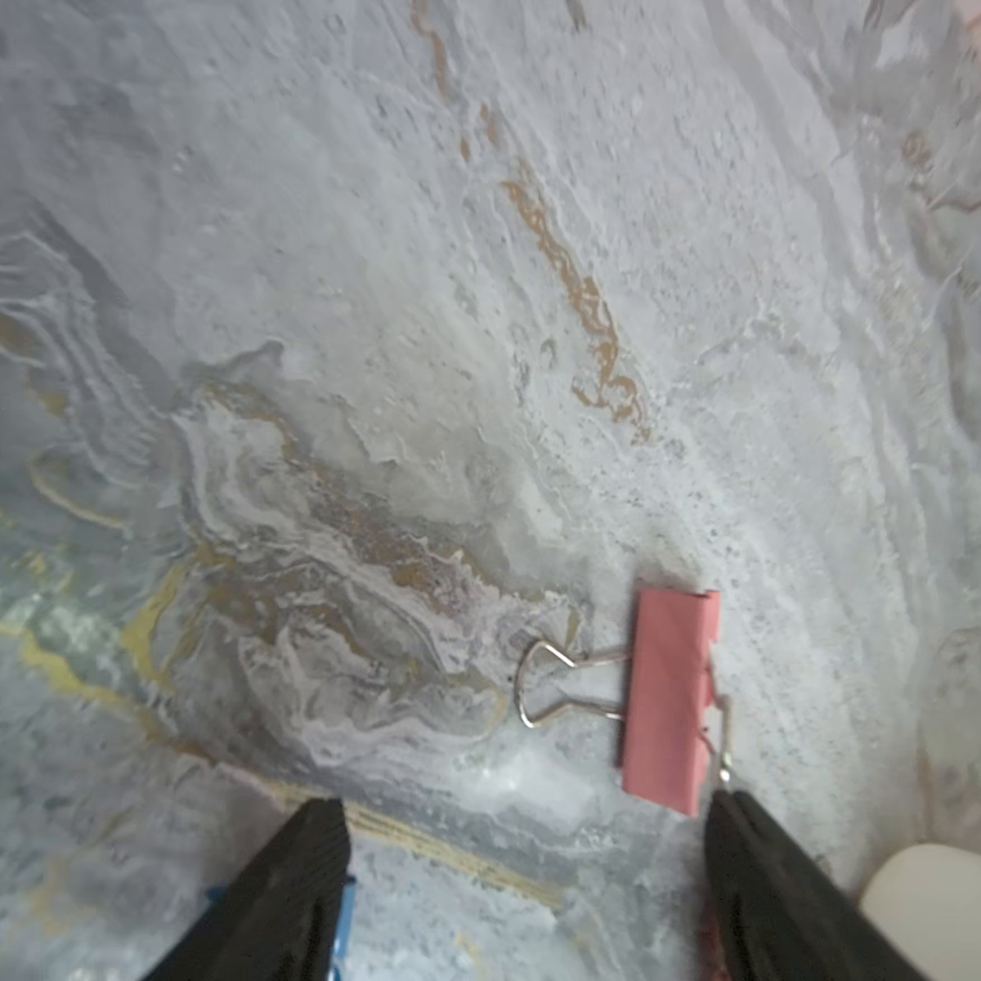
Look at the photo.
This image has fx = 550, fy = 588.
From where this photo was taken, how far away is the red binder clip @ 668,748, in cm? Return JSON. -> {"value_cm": 14.0}
